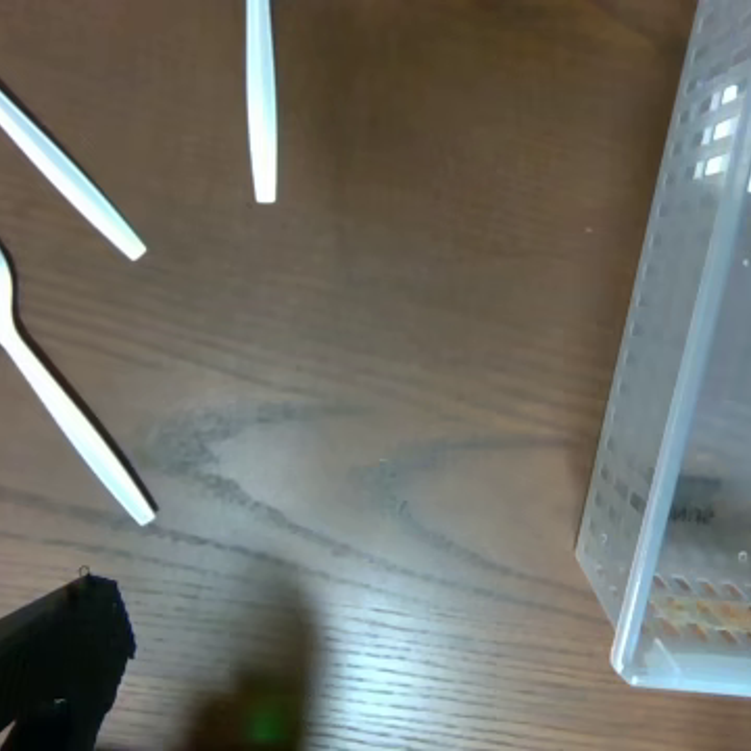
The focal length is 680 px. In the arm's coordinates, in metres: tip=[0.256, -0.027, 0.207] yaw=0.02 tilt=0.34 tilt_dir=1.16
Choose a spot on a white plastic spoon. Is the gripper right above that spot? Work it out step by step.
White plastic spoon: pixel (259, 74)
Spot straight below the gripper: (361, 380)
Offset right in the image ≈ -0.042 m
Offset up in the image ≈ 0.131 m
Image right, in the arm's axes = (cos(yaw), sin(yaw)) = (cos(0.02), sin(0.02)) = (1.000, 0.020)
Image up, in the arm's axes = (-sin(yaw), cos(yaw)) = (-0.020, 1.000)
Move = offset right * image right + offset up * image up = -0.042 * (1.000, 0.020) + 0.131 * (-0.020, 1.000) = (-0.045, 0.130) m
New position = tip + move = (0.256, -0.027) + (-0.045, 0.130) = (0.211, 0.103) m
Length of the move = sqrt((-0.045)^2 + 0.130^2) = 0.138 m
Lined up (within 0.02 m)? 0.138 >= 0.02, so no
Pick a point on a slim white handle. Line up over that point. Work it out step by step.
Slim white handle: pixel (28, 136)
Spot straight below the gripper: (361, 380)
Offset right in the image ≈ -0.136 m
Offset up in the image ≈ 0.103 m
Image right, in the arm's axes = (cos(yaw), sin(yaw)) = (cos(0.02), sin(0.02)) = (1.000, 0.020)
Image up, in the arm's axes = (-sin(yaw), cos(yaw)) = (-0.020, 1.000)
Move = offset right * image right + offset up * image up = -0.136 * (1.000, 0.020) + 0.103 * (-0.020, 1.000) = (-0.138, 0.100) m
New position = tip + move = (0.256, -0.027) + (-0.138, 0.100) = (0.118, 0.073) m
Length of the move = sqrt((-0.138)^2 + 0.100^2) = 0.170 m
Already lined up (within 0.02 m)? 0.170 >= 0.02, so no
